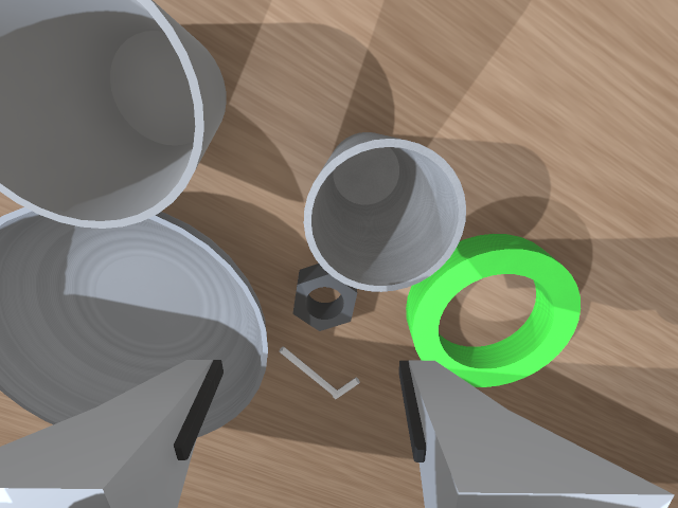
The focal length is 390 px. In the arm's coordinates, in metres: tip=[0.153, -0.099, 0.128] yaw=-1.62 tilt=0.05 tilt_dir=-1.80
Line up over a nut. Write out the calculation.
Nut: at (318, 309)
Where the gripper would land: (316, 255)
Offset right in the picture ≈ -0.004 m
Offset up in the picture ≈ -0.077 m
Picture right, in the arm's axes = (cos(yaw), sin(yaw)) = (cos(-1.62), sin(-1.62)) = (-0.049, -0.999)
Picture up, in the arm's axes = (-sin(yaw), cos(yaw)) = (0.999, -0.049)
Move = offset right × picture right + offset up × picture up = -0.004 × (-0.049, -0.999) + (-0.077) × (0.999, -0.049) = (-0.077, 0.008) m
Target = tip + move = (0.153, -0.099) + (-0.077, 0.008) = (0.076, -0.091) m
Distance to move = √((-0.077)² + 0.008²) = 0.077 m
Lined up before moving (within 0.02 m)? 0.077 ≥ 0.02, so no
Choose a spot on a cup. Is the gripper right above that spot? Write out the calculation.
Cup: at (384, 213)
Where the gripper would land: (316, 255)
Offset right in the picture ≈ 0.036 m
Offset up in the picture ≈ -0.006 m, after correcting for the viewing angle (in raw pixels, the point is above the landing spot)
Picture right, in the arm's axes = (cos(yaw), sin(yaw)) = (cos(-1.62), sin(-1.62)) = (-0.049, -0.999)
Picture up, in the arm's axes = (-sin(yaw), cos(yaw)) = (0.999, -0.049)
Move = offset right × picture right + offset up × picture up = 0.036 × (-0.049, -0.999) + (-0.006) × (0.999, -0.049) = (-0.008, -0.036) m
Target = tip + move = (0.153, -0.099) + (-0.008, -0.036) = (0.145, -0.135) m
Distance to move = √((-0.008)² + (-0.036)²) = 0.037 m
Lined up (within 0.02 m)? 0.037 ≥ 0.02, so no
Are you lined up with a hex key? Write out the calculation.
Hex key: at (317, 377)
Where the gripper would land: (316, 255)
Offset right in the picture ≈ -0.008 m
Offset up in the picture ≈ -0.144 m
Picture right, in the arm's axes = (cos(yaw), sin(yaw)) = (cos(-1.62), sin(-1.62)) = (-0.049, -0.999)
Picture up, in the arm's axes = (-sin(yaw), cos(yaw)) = (0.999, -0.049)
Move = offset right × picture right + offset up × picture up = -0.008 × (-0.049, -0.999) + (-0.144) × (0.999, -0.049) = (-0.143, 0.015) m
Target = tip + move = (0.153, -0.099) + (-0.143, 0.015) = (0.010, -0.084) m
Distance to move = √((-0.143)² + 0.015²) = 0.144 m
Lined up (within 0.02 m)? 0.144 ≥ 0.02, so no
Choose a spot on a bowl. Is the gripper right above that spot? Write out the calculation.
Bowl: at (121, 313)
Where the gripper would land: (316, 255)
Offset right in the picture ≈ -0.140 m
Offset up in the picture ≈ -0.080 m
Picture right, in the arm's axes = (cos(yaw), sin(yaw)) = (cos(-1.62), sin(-1.62)) = (-0.049, -0.999)
Picture up, in the arm's axes = (-sin(yaw), cos(yaw)) = (0.999, -0.049)
Move = offset right × picture right + offset up × picture up = -0.140 × (-0.049, -0.999) + (-0.080) × (0.999, -0.049) = (-0.073, 0.144) m
Target = tip + move = (0.153, -0.099) + (-0.073, 0.144) = (0.080, 0.045) m
Distance to move = √((-0.073)² + 0.144²) = 0.161 m
Lined up (within 0.02 m)? 0.161 ≥ 0.02, so no
